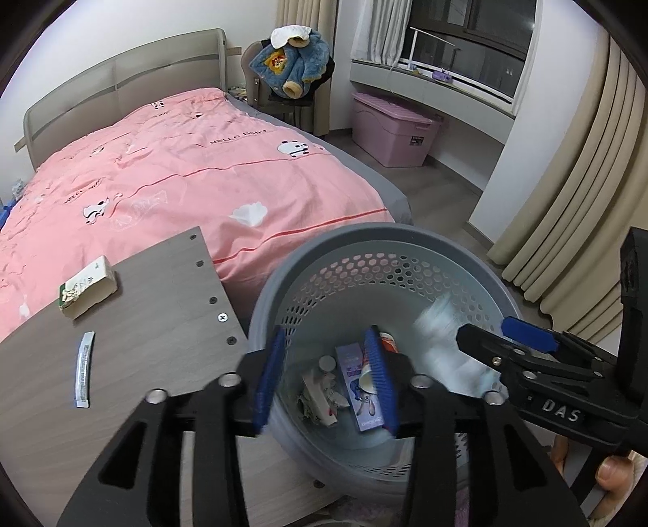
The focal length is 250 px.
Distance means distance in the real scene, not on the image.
> Please estimate how far the point at (x=159, y=358) lies from the point at (x=337, y=270).
207 millimetres
> Give the depth of the point at (x=188, y=98) relative to the camera.
1189 millimetres
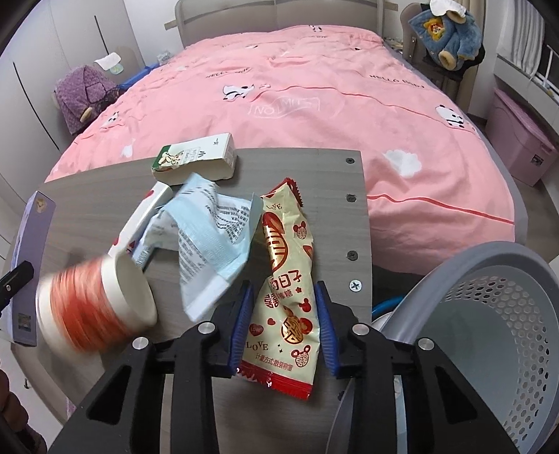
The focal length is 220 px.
> Please estimate how far the point at (x=377, y=97) lies from the point at (x=158, y=330).
520 millimetres
> Give the depth of the point at (x=248, y=90) relative to the camera.
468 millimetres
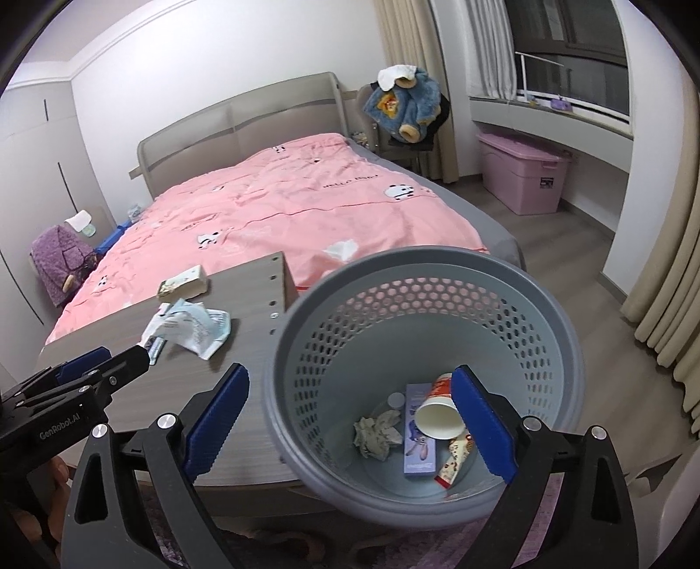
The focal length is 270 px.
> Please estimate how far the point at (x=305, y=72) lies from the point at (x=275, y=227).
2097 millimetres
> Give the depth of the point at (x=305, y=72) relative to the camera.
1711 millimetres
